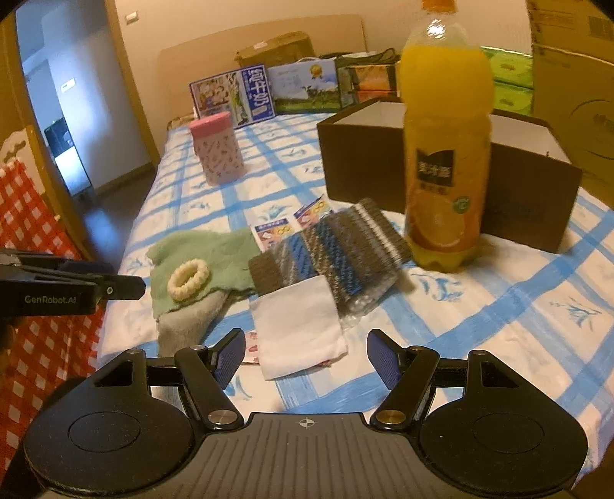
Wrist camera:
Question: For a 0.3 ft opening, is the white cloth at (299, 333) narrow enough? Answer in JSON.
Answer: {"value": true}

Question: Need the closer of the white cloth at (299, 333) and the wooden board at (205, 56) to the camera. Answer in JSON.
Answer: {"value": "white cloth"}

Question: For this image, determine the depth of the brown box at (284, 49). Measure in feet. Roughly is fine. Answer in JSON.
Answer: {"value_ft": 4}

